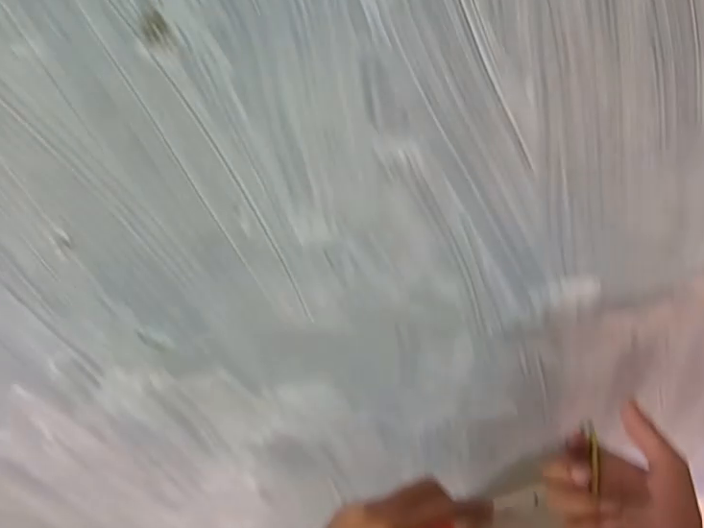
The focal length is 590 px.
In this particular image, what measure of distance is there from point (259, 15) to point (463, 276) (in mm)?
253

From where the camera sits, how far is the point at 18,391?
55.0cm

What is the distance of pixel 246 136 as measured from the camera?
34.8cm

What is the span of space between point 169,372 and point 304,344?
133 mm

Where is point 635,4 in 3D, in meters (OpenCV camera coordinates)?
(0.163, -0.148, 0.286)

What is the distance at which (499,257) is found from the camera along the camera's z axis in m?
0.437

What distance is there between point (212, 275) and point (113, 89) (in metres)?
0.167

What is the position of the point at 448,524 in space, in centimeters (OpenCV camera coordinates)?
(5.8, 15.3, 32.3)

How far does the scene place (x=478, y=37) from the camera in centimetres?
30.5

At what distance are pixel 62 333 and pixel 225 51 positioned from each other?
1.021ft

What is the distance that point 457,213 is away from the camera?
1.320 feet

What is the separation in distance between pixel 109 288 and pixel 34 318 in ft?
0.304

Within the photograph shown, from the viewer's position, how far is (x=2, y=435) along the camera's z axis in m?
0.627

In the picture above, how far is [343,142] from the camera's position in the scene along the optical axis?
0.356 m

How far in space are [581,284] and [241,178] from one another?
286 mm

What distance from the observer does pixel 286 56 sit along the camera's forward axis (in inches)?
12.17

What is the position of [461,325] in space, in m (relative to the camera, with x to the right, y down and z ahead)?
(0.093, 0.052, 0.495)

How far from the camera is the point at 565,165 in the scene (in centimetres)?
37.3
